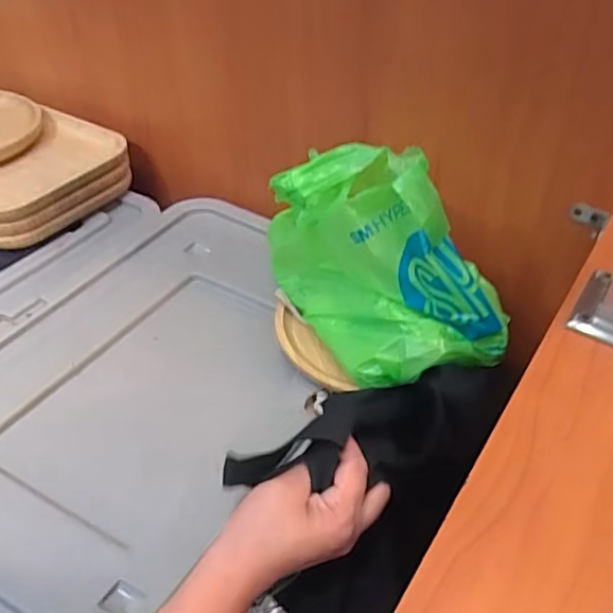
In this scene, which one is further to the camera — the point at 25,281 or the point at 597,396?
the point at 25,281

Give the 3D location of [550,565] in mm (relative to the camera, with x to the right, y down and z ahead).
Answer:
(148, 157, 330)

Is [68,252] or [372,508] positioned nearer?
[372,508]

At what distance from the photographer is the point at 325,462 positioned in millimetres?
402

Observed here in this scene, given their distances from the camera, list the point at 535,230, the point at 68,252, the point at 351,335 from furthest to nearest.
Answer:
the point at 68,252
the point at 535,230
the point at 351,335

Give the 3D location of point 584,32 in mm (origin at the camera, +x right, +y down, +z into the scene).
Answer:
(255, -245, 565)

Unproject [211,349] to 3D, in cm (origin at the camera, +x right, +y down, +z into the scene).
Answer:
(-10.7, 5.4, 70.8)

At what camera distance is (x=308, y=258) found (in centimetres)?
64.5

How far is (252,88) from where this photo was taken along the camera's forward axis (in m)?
1.118

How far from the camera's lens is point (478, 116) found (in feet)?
2.242

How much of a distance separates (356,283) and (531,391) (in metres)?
0.246

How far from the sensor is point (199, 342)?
0.716 metres

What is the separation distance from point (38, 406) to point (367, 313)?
35.3 cm

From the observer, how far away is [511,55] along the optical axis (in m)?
0.612

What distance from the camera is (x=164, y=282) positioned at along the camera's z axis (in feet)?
2.556

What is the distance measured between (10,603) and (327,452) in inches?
11.72

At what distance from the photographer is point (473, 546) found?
0.334 metres

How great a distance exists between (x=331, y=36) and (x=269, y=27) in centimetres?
12.2

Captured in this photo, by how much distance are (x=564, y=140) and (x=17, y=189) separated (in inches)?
26.69

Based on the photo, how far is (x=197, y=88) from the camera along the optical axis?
3.763 feet

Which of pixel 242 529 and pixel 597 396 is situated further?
pixel 597 396

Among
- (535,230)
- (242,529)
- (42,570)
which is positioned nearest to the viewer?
(242,529)

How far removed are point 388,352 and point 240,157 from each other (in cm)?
78.4
